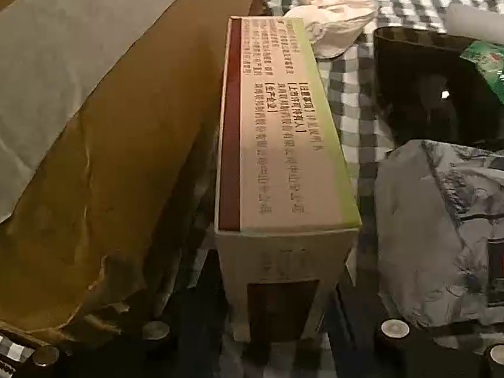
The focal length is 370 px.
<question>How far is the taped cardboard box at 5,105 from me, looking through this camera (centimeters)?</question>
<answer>around 5.8cm</answer>
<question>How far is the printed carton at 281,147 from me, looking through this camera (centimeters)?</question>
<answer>around 8.4cm</answer>
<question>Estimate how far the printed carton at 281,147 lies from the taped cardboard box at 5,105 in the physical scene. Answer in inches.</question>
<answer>around 2.4in</answer>
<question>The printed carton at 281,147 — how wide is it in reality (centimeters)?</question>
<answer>around 2.9cm</answer>
